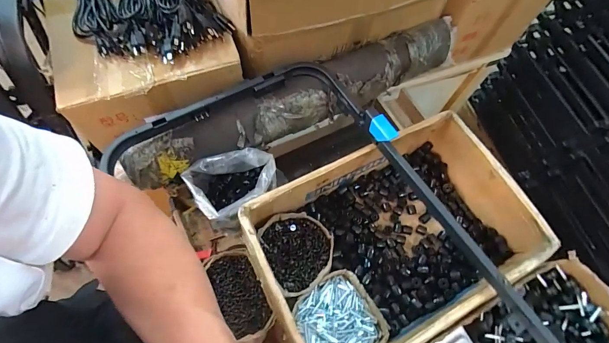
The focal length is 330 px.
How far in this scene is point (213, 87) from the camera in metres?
0.70

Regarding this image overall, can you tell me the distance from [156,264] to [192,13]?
1.736 feet

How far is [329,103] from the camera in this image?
0.72m

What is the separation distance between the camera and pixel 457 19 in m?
0.83

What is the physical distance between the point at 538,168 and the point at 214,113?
1618 mm

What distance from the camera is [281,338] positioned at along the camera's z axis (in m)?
0.68

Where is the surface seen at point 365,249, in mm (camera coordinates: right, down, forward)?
(139, 177, 751)

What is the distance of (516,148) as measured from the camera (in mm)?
1640

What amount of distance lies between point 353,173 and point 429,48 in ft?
1.23

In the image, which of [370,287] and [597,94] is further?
[597,94]

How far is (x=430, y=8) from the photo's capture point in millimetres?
776

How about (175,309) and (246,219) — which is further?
(246,219)

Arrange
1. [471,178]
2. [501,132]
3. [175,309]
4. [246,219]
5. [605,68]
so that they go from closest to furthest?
1. [175,309]
2. [246,219]
3. [471,178]
4. [605,68]
5. [501,132]

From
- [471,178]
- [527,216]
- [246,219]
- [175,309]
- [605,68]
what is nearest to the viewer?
[175,309]

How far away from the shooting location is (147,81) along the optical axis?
2.041 ft

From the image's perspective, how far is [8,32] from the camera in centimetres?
53.3

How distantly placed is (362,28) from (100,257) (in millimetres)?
677

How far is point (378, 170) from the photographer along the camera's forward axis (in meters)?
0.82

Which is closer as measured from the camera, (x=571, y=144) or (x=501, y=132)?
(x=571, y=144)

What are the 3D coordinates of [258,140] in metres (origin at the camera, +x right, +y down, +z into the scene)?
(-0.101, -0.069, 0.711)

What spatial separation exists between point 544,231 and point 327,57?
587 millimetres

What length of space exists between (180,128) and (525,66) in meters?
1.64

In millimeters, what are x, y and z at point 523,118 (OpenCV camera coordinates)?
(1062, -258, 1582)
